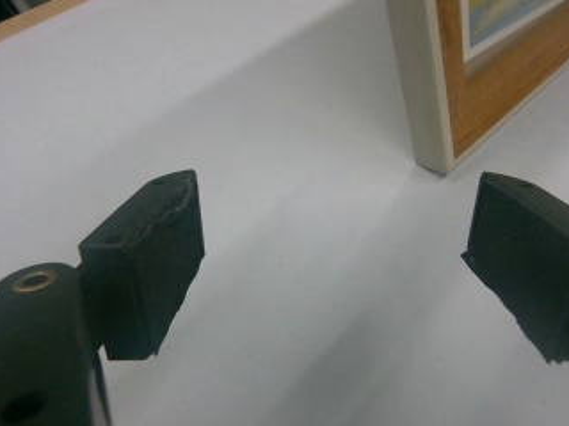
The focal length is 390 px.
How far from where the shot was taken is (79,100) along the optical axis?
0.260 meters

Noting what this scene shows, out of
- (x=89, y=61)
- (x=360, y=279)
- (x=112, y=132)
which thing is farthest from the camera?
(x=89, y=61)

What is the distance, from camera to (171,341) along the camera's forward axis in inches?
5.90

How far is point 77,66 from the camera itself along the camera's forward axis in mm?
289

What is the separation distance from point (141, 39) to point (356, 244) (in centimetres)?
24.6

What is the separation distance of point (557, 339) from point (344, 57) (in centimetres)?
21.9

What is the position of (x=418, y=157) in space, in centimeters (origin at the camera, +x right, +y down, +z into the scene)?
(6.5, -2.7, 18.1)

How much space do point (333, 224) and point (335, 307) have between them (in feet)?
0.130

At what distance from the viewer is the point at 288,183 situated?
19.0 cm

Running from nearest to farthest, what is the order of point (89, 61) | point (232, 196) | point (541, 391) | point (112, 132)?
point (541, 391), point (232, 196), point (112, 132), point (89, 61)

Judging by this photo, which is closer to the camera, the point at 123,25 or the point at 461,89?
the point at 461,89

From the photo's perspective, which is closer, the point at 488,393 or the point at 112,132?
the point at 488,393

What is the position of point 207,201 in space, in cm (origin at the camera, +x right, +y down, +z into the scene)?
(-3.7, -0.6, 19.0)

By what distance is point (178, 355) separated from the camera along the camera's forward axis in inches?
5.74

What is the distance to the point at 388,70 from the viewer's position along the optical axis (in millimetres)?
236

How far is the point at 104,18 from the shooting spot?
33.5cm

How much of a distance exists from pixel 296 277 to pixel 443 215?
0.232 ft

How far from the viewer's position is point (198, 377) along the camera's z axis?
14.0 cm

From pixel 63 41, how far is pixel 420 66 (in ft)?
0.977

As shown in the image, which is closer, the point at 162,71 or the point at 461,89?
the point at 461,89

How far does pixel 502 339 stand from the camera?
0.131m

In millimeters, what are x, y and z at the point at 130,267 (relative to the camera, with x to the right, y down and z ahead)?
(-29, 10, 75)

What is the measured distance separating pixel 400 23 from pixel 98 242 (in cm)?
12.8
